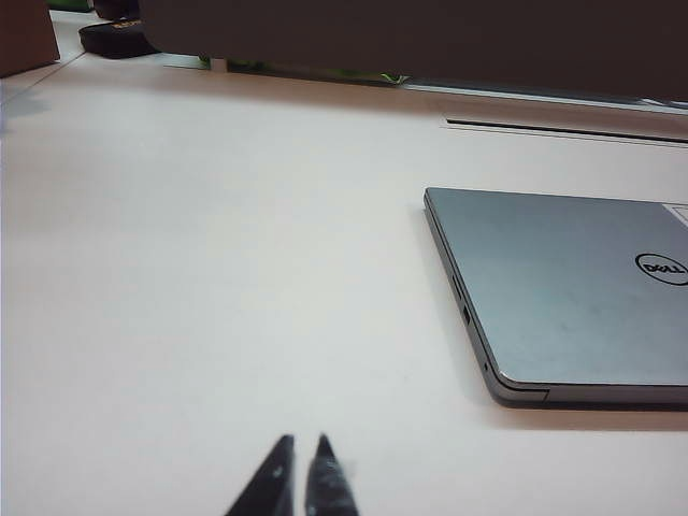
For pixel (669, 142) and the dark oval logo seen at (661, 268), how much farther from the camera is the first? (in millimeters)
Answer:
Looks like 306 millimeters.
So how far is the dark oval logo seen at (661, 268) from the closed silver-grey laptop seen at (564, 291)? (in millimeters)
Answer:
My estimate is 96 millimeters.
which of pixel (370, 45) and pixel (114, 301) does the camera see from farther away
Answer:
Pixel (370, 45).
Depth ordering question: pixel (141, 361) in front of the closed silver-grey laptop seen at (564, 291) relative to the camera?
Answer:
yes
